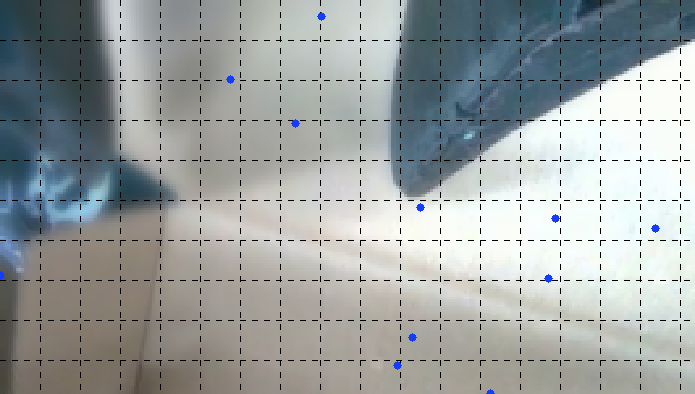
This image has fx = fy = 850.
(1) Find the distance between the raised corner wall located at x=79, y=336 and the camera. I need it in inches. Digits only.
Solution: 6.2
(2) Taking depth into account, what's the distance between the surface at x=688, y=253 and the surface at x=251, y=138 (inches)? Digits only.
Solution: 3.2
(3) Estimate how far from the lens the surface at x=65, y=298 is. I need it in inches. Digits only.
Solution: 5.9
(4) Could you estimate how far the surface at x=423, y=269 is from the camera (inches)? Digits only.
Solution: 6.5
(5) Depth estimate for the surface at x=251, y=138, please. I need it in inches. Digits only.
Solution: 6.6
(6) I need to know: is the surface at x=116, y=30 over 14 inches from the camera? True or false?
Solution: False
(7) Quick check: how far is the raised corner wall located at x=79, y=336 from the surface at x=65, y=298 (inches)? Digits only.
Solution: 0.5
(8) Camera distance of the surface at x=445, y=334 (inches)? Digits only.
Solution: 6.6
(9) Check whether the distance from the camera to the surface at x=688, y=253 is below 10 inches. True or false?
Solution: True
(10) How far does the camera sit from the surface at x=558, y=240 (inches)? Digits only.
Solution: 6.3
